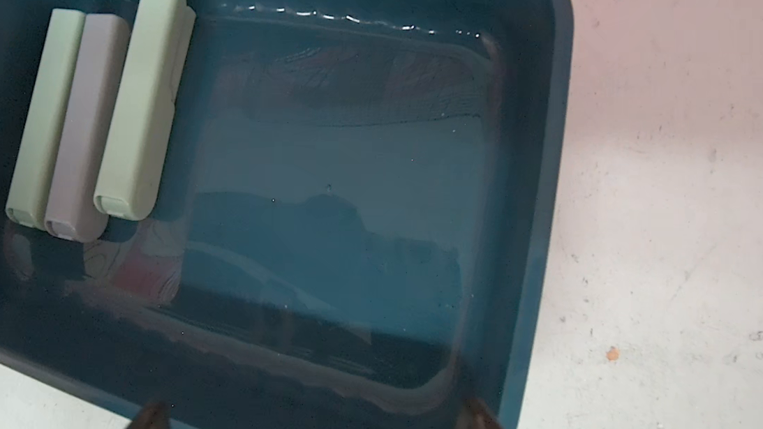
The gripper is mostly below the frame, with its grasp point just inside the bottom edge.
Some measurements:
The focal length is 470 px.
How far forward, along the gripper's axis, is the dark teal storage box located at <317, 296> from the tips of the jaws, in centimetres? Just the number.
15.2
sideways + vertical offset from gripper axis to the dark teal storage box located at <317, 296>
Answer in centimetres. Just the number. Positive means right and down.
-0.3, 10.4
